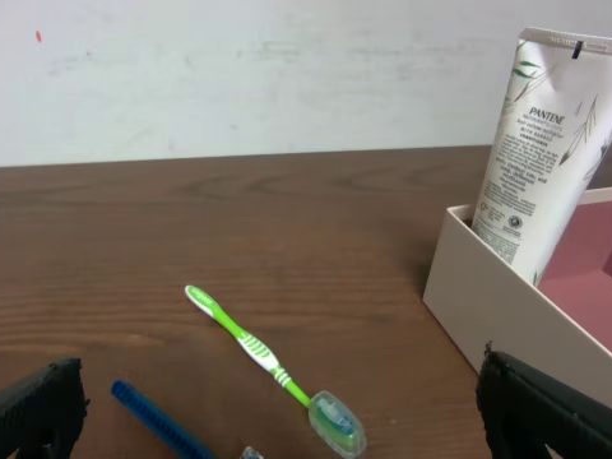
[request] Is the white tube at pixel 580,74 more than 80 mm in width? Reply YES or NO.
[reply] NO.
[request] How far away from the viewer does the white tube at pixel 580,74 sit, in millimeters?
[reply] 207
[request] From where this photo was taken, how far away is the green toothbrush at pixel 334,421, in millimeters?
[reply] 236
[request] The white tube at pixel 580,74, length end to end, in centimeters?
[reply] 12.2
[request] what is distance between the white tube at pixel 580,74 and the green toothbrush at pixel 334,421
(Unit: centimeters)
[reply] 22.5
